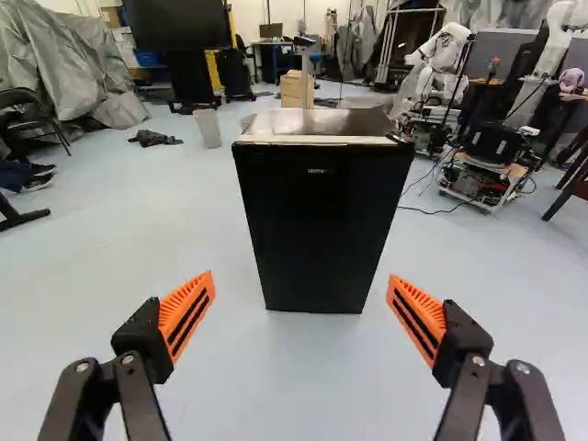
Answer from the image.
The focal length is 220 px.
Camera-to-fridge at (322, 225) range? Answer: 0.70 metres
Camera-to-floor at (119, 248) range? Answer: 1.37 metres
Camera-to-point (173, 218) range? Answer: 1.62 metres
